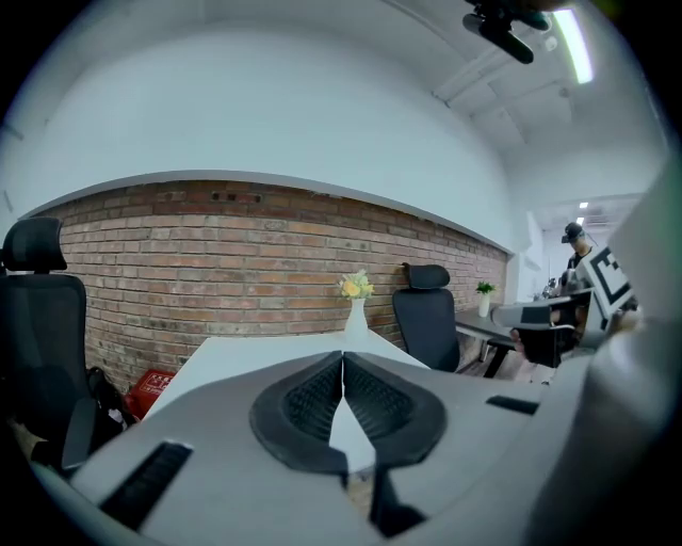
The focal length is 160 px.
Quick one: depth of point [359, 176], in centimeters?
67.9 centimeters
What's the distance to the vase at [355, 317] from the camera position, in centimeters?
68.5 centimeters
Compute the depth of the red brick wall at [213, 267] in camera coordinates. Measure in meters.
0.594 meters
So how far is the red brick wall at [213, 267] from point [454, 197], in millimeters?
1520 millimeters
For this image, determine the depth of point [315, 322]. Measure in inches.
30.4 inches
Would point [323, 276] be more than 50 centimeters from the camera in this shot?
yep
